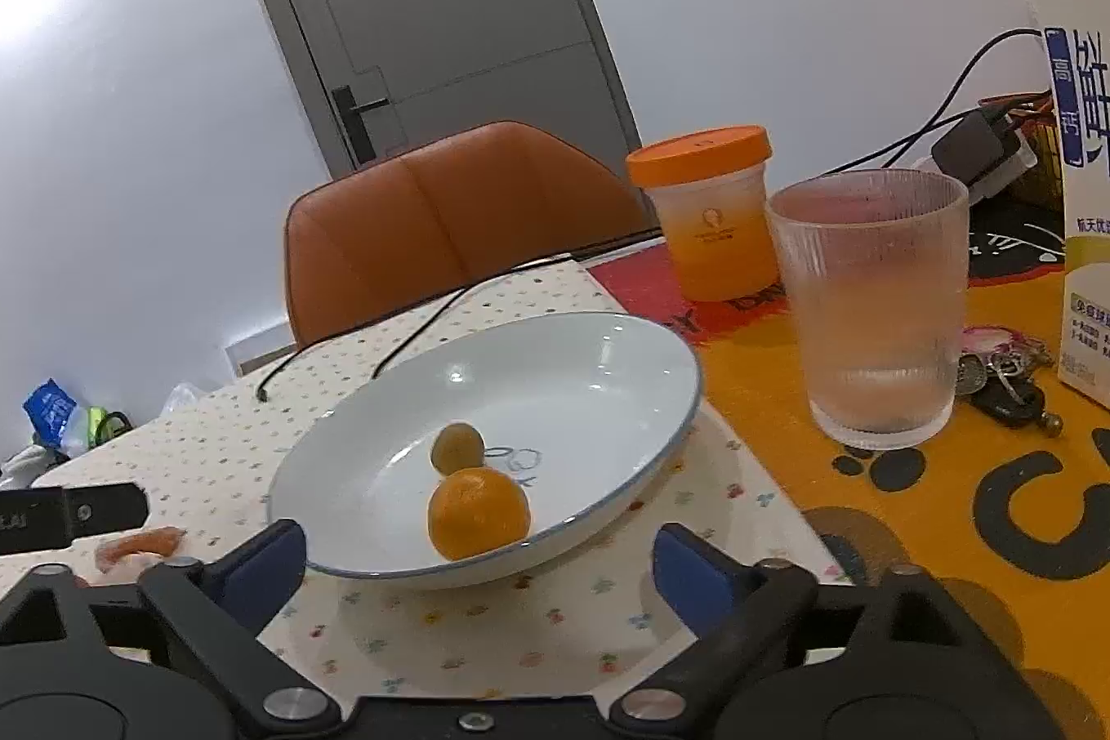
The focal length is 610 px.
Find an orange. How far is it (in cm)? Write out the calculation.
Pixel: (479, 508)
Edge pixels: (428, 525), (524, 494)
Span in the image = √((524 − 428)² + (525 − 494)²) = 101 px
True span ≈ 3.9 cm
Depth = focal length × true span ÷ span in the image = 610 × 3.9 ÷ 101 = 23.6 cm
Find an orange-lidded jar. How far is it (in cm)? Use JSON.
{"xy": [702, 180], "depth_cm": 35.9}
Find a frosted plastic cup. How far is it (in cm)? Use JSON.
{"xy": [869, 247], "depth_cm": 17.3}
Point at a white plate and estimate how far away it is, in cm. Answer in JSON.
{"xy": [579, 405], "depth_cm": 31.9}
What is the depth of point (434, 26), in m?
1.543
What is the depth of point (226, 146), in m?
1.624
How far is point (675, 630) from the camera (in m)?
0.181
